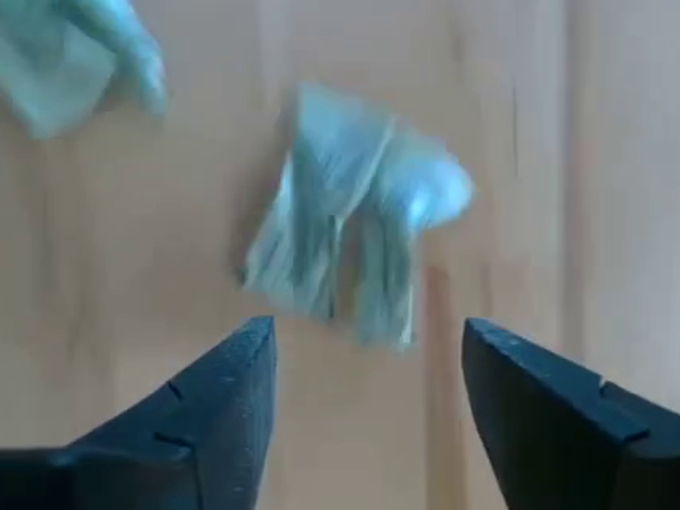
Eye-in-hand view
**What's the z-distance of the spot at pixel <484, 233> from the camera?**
157mm

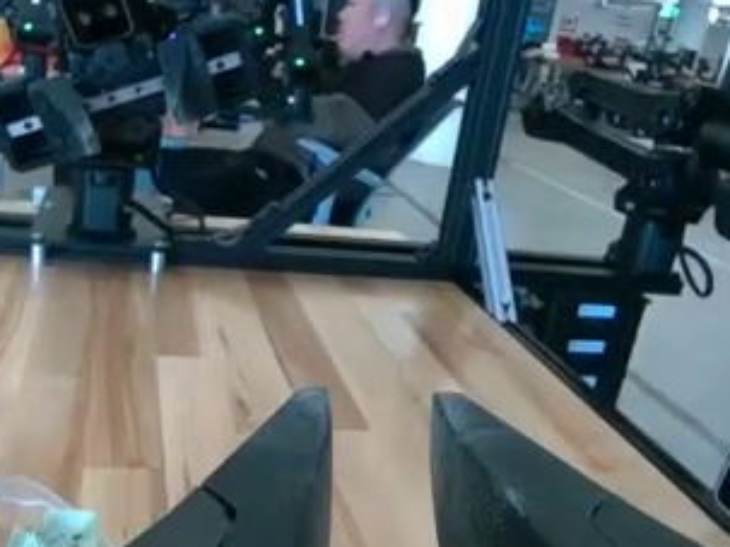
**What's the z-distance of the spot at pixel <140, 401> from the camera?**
490mm

